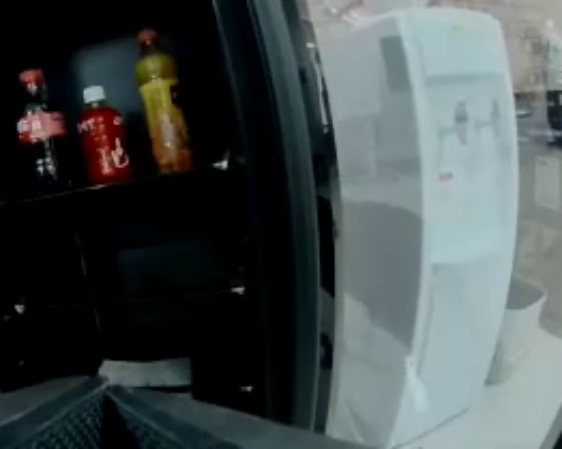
[request] Range to the yellow bottle at <161, 104> in inches?
[reply] 16.9 inches
[request] Give me the depth of the red bottle at <104, 136>. Report lengths in inches.
[reply] 15.0 inches
[request] Checking: how far is the spot at pixel <22, 76> from my camera right now in inches?
[reply] 11.1 inches
[request] Would you say the cola bottle at <37, 132> lies more than 7 inches from where the camera is? Write 1 for yes and 0 for no.
[reply] 1
[request] What's the depth to the spot at pixel <234, 108> in inches?
[reply] 10.0 inches
[request] how far is the yellow bottle at <161, 104> from the cola bottle at <37, 132> in real life
Report lengths in inches.
[reply] 7.4 inches
